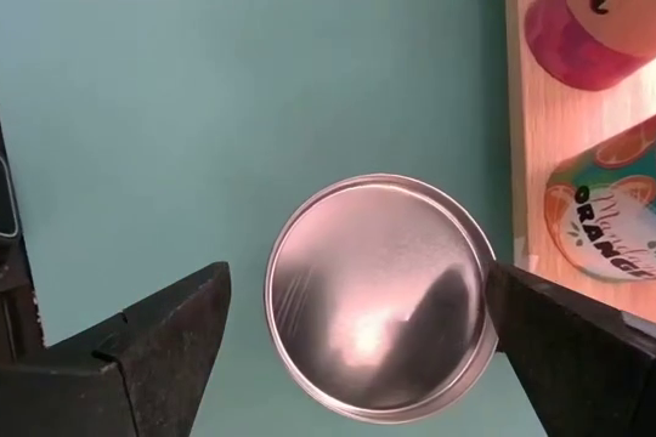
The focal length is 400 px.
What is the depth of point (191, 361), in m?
0.081
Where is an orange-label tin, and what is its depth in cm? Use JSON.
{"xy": [635, 193], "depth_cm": 13.7}
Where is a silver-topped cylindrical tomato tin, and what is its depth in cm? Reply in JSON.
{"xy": [377, 298], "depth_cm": 11.6}
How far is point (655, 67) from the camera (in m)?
0.204
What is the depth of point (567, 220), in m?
0.167
